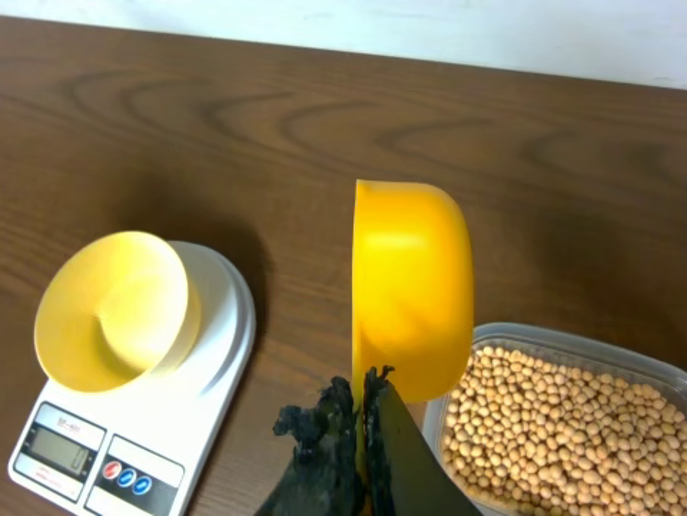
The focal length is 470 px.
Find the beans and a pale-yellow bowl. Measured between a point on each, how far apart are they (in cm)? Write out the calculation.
Beans: pixel (564, 432), depth ≈ 27.9 cm
Pale-yellow bowl: pixel (113, 310), depth ≈ 37.3 cm
Difference in the image plane ≈ 32.5 cm
Depth difference = 37.3 − 27.9 = 9.4 cm
Distance = √(difference in the image plane² + depth difference²) = √(32.5² + 9.4²) = 33.8 cm
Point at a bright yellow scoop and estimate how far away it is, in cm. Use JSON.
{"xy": [414, 287], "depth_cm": 10.4}
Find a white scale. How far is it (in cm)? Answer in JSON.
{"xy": [106, 459], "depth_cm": 34.8}
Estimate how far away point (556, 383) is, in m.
0.296
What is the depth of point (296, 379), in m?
0.369
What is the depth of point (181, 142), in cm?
48.9
